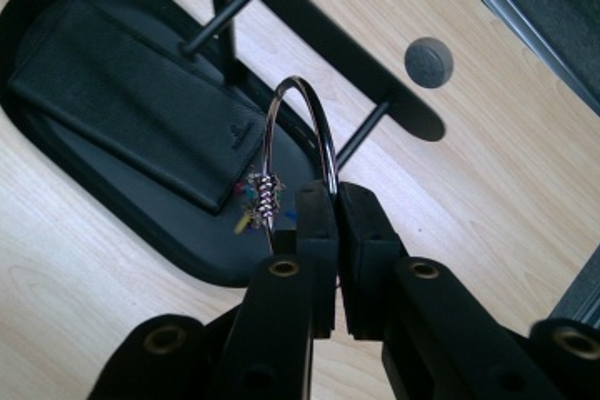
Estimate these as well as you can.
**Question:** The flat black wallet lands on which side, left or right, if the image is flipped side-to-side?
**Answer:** right

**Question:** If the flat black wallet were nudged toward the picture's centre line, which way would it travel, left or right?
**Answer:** right

